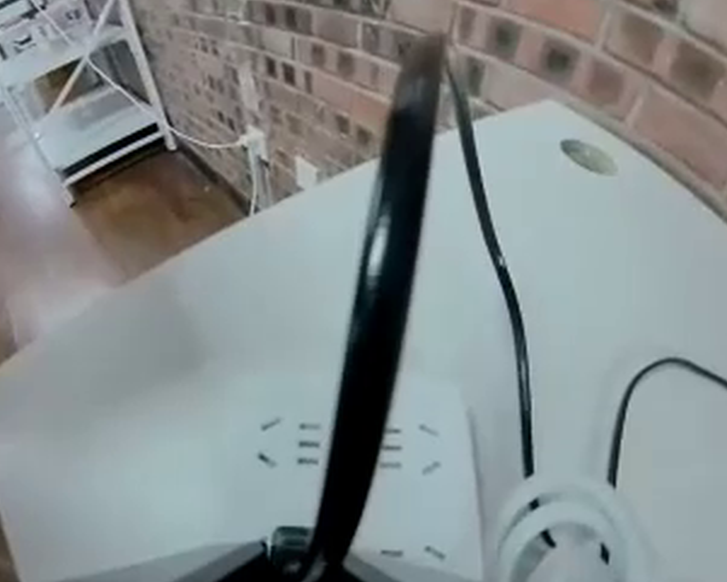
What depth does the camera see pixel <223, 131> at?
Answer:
Its depth is about 122.3 centimetres.
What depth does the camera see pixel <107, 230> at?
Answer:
Its depth is about 140.0 centimetres.
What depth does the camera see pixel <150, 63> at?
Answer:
Its depth is about 143.6 centimetres.
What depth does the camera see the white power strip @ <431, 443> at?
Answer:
Its depth is about 12.4 centimetres.
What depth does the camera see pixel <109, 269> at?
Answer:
Its depth is about 126.3 centimetres.
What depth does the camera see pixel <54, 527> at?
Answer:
Its depth is about 10.6 centimetres.
